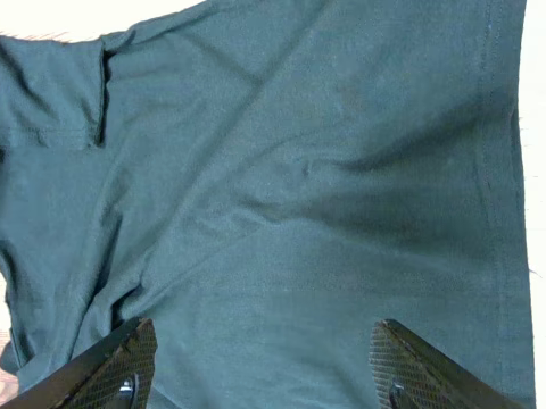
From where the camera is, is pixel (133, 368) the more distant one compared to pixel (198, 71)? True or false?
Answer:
false
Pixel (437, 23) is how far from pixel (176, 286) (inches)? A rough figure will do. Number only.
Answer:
11
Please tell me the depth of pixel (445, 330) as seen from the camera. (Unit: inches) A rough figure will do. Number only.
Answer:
10
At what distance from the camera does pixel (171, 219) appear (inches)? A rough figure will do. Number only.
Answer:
12
